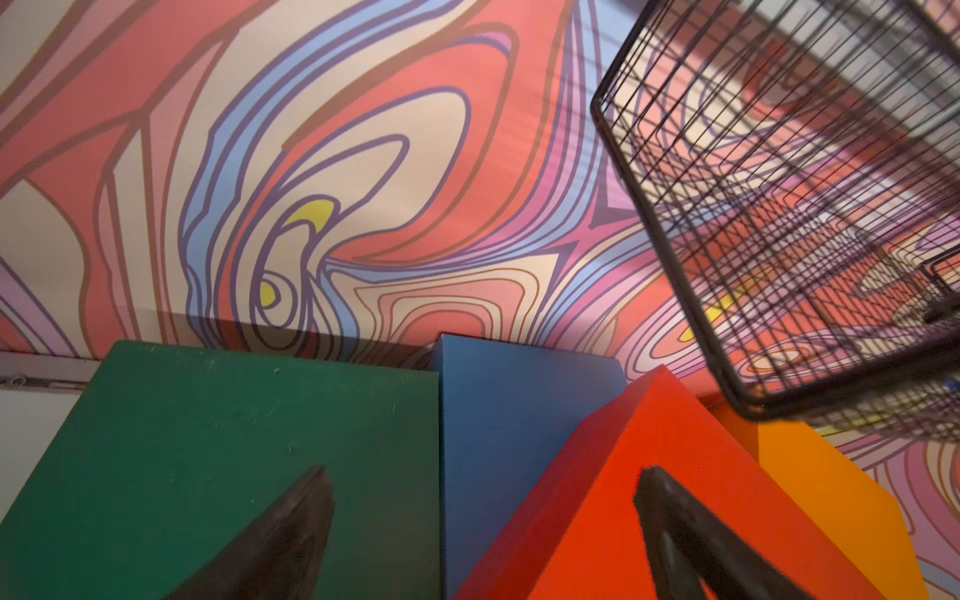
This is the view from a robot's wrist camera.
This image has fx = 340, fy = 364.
how far forward along the tool axis is the basket @ (x=778, y=113) relative to the finger tips
(in inches)
Answer: 7.6
Does the basket @ (x=778, y=113) lie left or right of the jaws?
Answer: right
wrist view, fingers at the basket @ (x=778, y=113), up or down?
Answer: up
